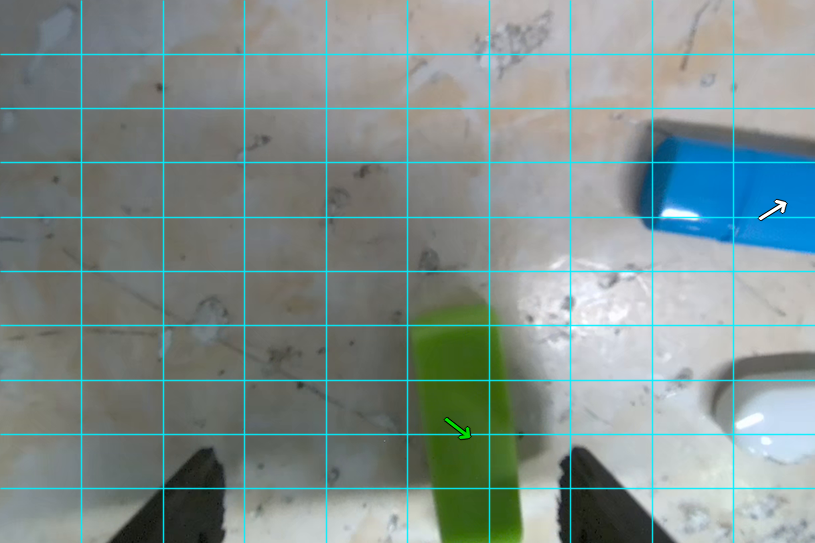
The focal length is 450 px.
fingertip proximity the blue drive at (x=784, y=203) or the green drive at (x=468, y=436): green drive
